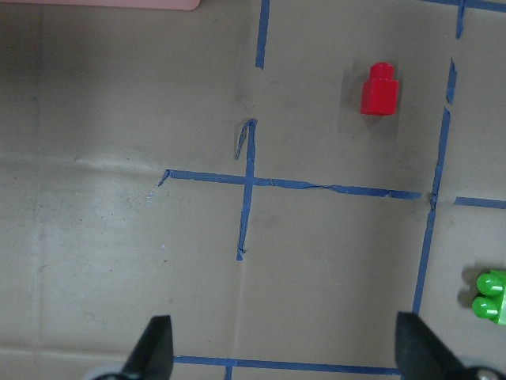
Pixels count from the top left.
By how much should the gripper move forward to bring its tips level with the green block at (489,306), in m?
0.293 metres forward.
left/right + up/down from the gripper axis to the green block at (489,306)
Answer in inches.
You'd move 11.2 inches to the right and 4.9 inches down.
